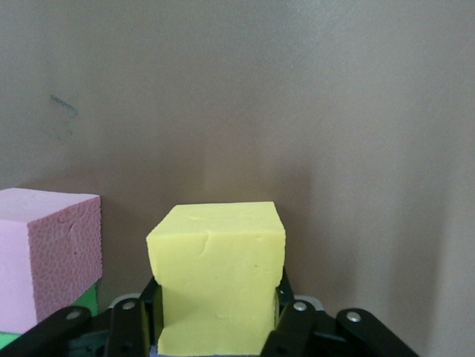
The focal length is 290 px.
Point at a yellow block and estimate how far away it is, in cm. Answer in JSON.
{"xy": [217, 253], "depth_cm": 12.6}
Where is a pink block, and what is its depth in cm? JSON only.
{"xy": [50, 230], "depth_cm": 14.7}
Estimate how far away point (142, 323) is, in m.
0.100
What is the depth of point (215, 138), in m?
0.179
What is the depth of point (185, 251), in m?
0.126
